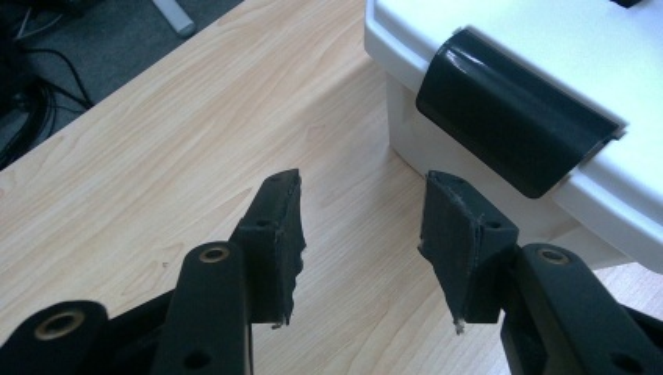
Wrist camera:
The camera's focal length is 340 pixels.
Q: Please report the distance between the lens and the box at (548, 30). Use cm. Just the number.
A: 13.5
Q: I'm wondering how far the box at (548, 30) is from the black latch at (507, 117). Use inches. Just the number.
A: 1.7
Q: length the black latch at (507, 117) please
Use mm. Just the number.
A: 66
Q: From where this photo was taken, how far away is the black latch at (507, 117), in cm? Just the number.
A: 12.6
